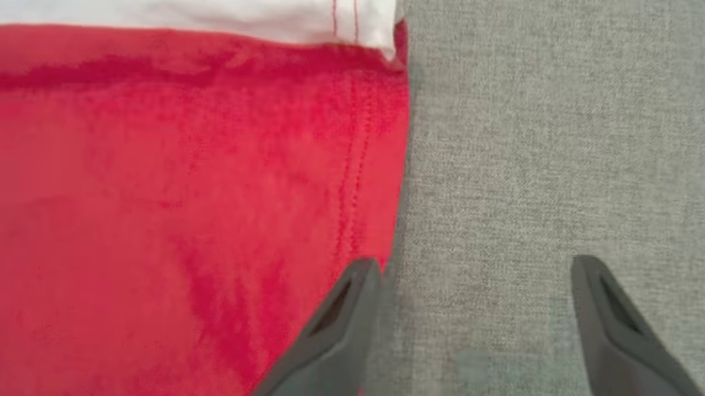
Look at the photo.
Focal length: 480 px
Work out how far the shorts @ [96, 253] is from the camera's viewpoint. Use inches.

roughly 6.2 in

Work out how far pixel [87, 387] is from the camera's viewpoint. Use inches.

roughly 5.7 in

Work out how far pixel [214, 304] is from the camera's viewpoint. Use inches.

roughly 5.8 in

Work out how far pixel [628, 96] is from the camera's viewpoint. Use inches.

roughly 6.0 in

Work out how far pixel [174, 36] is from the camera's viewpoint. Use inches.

roughly 6.0 in

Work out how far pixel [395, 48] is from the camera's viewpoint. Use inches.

roughly 5.6 in

